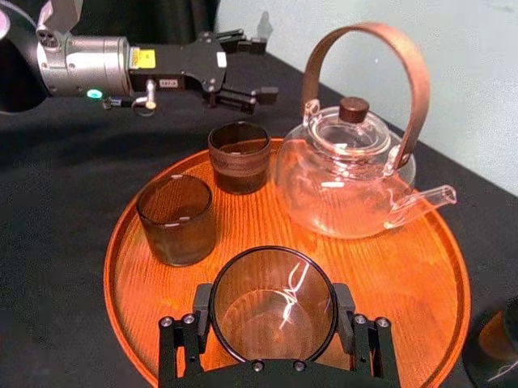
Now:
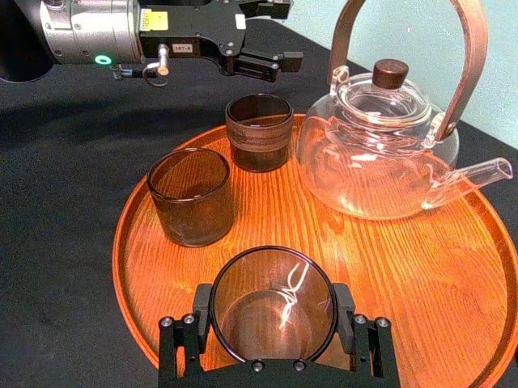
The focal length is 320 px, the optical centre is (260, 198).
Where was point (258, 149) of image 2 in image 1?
[239, 174]
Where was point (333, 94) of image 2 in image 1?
[305, 124]
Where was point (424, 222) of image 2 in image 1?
[388, 240]
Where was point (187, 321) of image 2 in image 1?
on the gripper
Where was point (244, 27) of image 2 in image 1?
[224, 64]
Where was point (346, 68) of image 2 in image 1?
[316, 102]
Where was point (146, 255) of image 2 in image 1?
[135, 275]
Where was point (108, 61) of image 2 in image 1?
[99, 95]
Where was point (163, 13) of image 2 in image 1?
[151, 52]
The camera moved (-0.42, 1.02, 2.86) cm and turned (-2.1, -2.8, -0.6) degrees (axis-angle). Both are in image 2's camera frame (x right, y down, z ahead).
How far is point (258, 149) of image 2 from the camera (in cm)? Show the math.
Same point in image 1: (239, 174)
Lens distortion: small
With the camera's turn undone = (239, 174) rotated by (2.1, 2.8, 0.6) degrees = (255, 162)
Shift in y = 162 - 149 = 13 px
Pixels from centre = 162 - 198 = -36 px
Depth = (focal length · move down - pixels from centre · move ahead) / shift = (320 · 1.02 - (-36) · 2.86) / 13 = (326.4 - (-102.96)) / 13 = 429.36 / 13 = 33.0 cm
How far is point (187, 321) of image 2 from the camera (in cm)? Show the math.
Same point in image 1: it moves with the camera, so can't triangulate
Depth ≈ 15.4 cm
